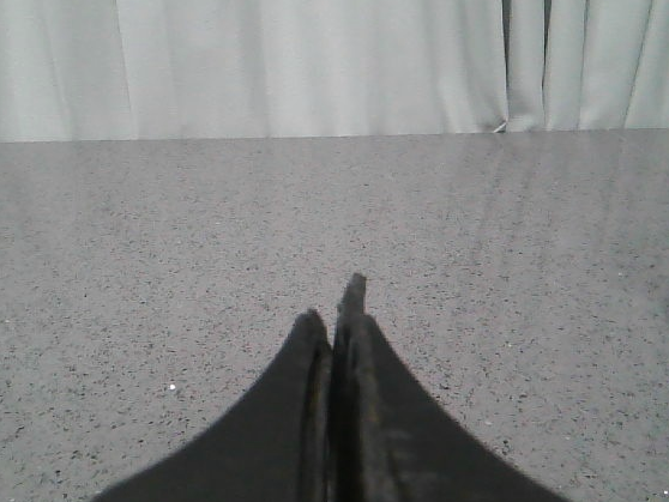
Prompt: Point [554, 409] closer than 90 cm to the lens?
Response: yes

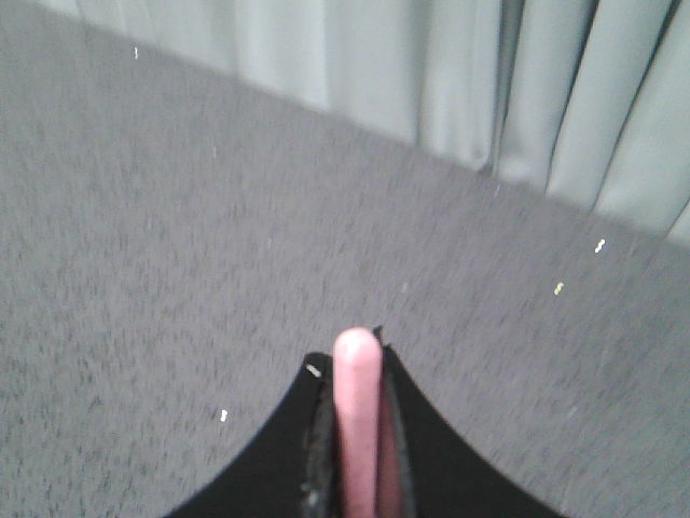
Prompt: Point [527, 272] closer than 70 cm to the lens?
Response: yes

